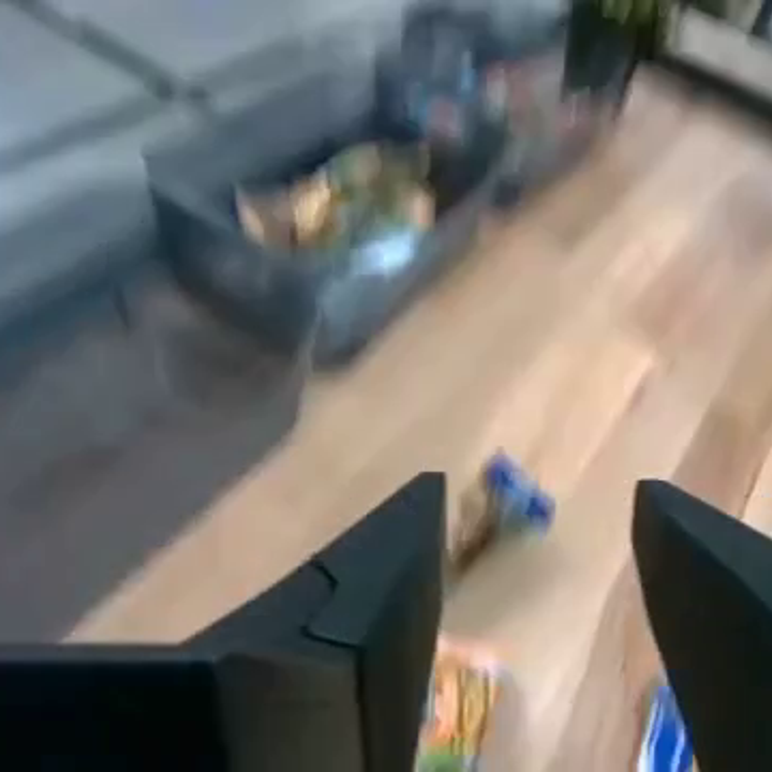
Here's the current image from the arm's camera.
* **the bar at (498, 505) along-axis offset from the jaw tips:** 210 millimetres
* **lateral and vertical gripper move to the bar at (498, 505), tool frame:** left 8 millimetres, then down 116 millimetres
